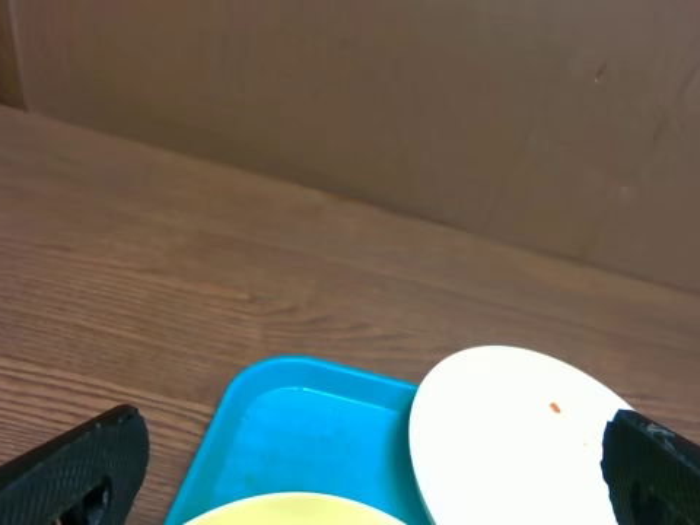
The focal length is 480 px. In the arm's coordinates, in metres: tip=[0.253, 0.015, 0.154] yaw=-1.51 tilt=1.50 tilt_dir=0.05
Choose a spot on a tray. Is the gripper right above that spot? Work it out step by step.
Tray: pixel (301, 436)
Where the gripper would land: below the image
Error right in the image ≈ 0.000 m
Error up in the image ≈ 0.128 m
Image right, in the arm's axes = (cos(yaw), sin(yaw)) = (cos(-1.51), sin(-1.51)) = (0.061, -0.998)
Image up, in the arm's axes = (-sin(yaw), cos(yaw)) = (0.998, 0.061)
Move = error right * image right + error up * image up = 0.000 * (0.061, -0.998) + 0.128 * (0.998, 0.061) = (0.128, 0.008) m
New position = tip + move = (0.253, 0.015) + (0.128, 0.008) = (0.381, 0.023) m
Distance to move = sqrt(0.128^2 + 0.008^2) = 0.128 m
Lined up (within 0.02 m)? 0.128 >= 0.02, so no
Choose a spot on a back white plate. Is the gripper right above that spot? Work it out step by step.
Back white plate: pixel (512, 436)
Where the gripper would land: below the image
Error right in the image ≈ 0.137 m
Error up in the image ≈ 0.152 m
Image right, in the arm's axes = (cos(yaw), sin(yaw)) = (cos(-1.51), sin(-1.51)) = (0.061, -0.998)
Image up, in the arm's axes = (-sin(yaw), cos(yaw)) = (0.998, 0.061)
Move = error right * image right + error up * image up = 0.137 * (0.061, -0.998) + 0.152 * (0.998, 0.061) = (0.160, -0.127) m
New position = tip + move = (0.253, 0.015) + (0.160, -0.127) = (0.413, -0.112) m
Distance to move = sqrt(0.160^2 + (-0.127)^2) = 0.204 m
Lined up (within 0.02 m)? 0.204 >= 0.02, so no
